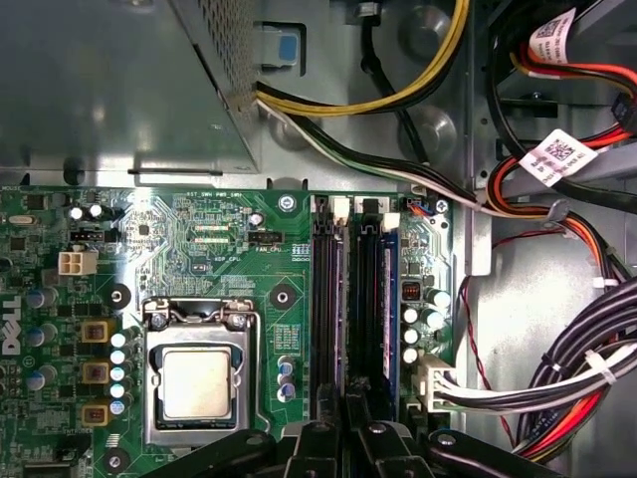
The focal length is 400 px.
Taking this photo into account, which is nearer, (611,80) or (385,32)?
(611,80)

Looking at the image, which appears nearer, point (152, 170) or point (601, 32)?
point (601, 32)

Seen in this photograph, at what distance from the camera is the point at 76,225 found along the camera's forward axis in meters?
0.178

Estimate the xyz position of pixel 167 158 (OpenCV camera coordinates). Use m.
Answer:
(-0.062, -0.035, 0.162)

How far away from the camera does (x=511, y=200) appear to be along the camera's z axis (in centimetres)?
16.9

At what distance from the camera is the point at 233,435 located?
9.6cm

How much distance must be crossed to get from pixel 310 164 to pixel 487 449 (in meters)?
0.143

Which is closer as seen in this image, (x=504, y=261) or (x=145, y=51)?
(x=145, y=51)

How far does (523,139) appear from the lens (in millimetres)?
196

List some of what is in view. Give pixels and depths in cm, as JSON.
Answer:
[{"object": "processor socket", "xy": [194, 382], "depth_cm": 17.6}]

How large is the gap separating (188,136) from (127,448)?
0.146 m

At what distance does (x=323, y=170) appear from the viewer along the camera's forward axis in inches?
7.66

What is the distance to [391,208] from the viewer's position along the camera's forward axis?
0.560 ft

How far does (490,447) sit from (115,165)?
0.176 metres

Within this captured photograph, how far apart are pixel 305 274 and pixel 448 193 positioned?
7.5 centimetres

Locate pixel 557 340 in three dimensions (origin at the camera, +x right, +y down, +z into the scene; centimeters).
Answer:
(9.1, 3.6, 14.8)

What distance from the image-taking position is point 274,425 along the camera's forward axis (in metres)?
0.182

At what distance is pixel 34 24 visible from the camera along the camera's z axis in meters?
0.062
